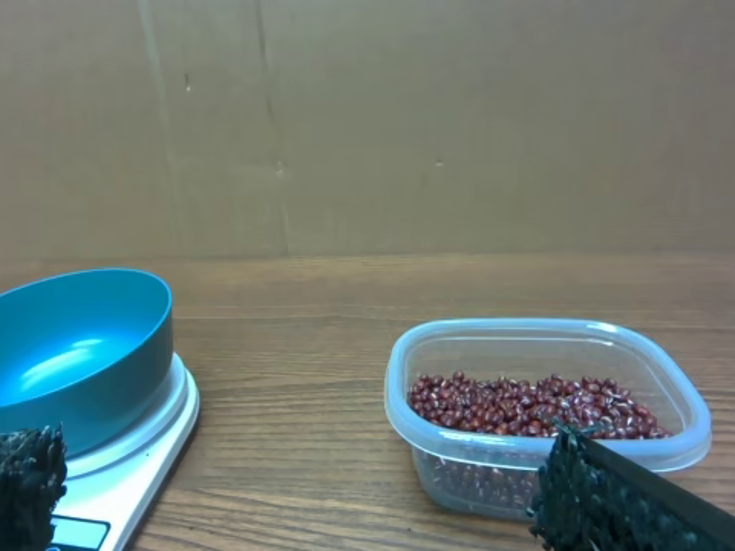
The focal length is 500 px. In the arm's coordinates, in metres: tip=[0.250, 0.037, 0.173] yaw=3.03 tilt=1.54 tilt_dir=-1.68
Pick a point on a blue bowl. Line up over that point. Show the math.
Blue bowl: pixel (52, 357)
Where the gripper would land: below the image
Error right in the image ≈ -0.222 m
Error up in the image ≈ 0.256 m
Image right, in the arm's axes = (cos(yaw), sin(yaw)) = (cos(3.03), sin(3.03)) = (-0.994, 0.111)
Image up, in the arm's axes = (-sin(yaw), cos(yaw)) = (-0.111, -0.994)
Move = error right × image right + error up × image up = -0.222 × (-0.994, 0.111) + 0.256 × (-0.111, -0.994) = (0.192, -0.279) m
New position = tip + move = (0.250, 0.037) + (0.192, -0.279) = (0.442, -0.242) m
Length of the move = √(0.192² + (-0.279)²) = 0.339 m
Lined up before the move (within 0.02 m)? 0.339 ≥ 0.02, so no
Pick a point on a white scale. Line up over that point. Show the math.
White scale: pixel (120, 473)
Where the gripper would land: below the image
Error right in the image ≈ -0.136 m
Error up in the image ≈ 0.155 m
Image right, in the arm's axes = (cos(yaw), sin(yaw)) = (cos(3.03), sin(3.03)) = (-0.994, 0.111)
Image up, in the arm's axes = (-sin(yaw), cos(yaw)) = (-0.111, -0.994)
Move = error right × image right + error up × image up = -0.136 × (-0.994, 0.111) + 0.155 × (-0.111, -0.994) = (0.118, -0.169) m
New position = tip + move = (0.250, 0.037) + (0.118, -0.169) = (0.368, -0.132) m
Length of the move = √(0.118² + (-0.169)²) = 0.206 m
Lined up before the move (within 0.02 m)? 0.206 ≥ 0.02, so no
